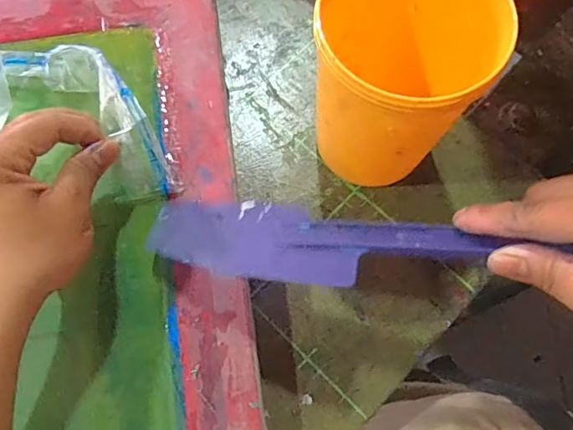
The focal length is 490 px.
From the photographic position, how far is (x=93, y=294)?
0.276 metres

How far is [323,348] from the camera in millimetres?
299

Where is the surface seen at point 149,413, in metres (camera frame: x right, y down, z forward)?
(-0.075, 0.108, 0.260)

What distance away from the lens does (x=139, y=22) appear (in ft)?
1.072

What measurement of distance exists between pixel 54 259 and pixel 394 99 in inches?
6.73

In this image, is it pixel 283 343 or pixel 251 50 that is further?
pixel 251 50

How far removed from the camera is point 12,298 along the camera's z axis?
20.7 cm

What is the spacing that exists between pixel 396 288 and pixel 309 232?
0.086m

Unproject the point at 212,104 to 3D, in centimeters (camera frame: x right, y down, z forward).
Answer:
(-4.8, -7.1, 31.1)

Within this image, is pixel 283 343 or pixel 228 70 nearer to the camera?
pixel 283 343

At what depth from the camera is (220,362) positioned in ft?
0.878

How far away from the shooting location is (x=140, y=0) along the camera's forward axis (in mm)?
332

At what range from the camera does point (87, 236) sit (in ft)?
0.775

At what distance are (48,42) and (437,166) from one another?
277 millimetres

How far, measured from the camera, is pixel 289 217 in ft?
0.879

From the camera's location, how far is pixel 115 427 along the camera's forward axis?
0.851 ft

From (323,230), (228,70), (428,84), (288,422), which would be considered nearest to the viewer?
(323,230)

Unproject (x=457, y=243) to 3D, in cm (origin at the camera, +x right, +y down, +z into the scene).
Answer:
(8.1, 1.3, 23.6)

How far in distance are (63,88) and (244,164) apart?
0.427ft

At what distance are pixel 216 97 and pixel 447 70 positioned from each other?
0.476 feet

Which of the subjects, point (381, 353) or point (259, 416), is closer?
point (259, 416)

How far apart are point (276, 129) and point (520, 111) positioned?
0.176 meters

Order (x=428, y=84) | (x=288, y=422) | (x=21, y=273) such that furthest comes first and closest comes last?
(x=428, y=84), (x=288, y=422), (x=21, y=273)
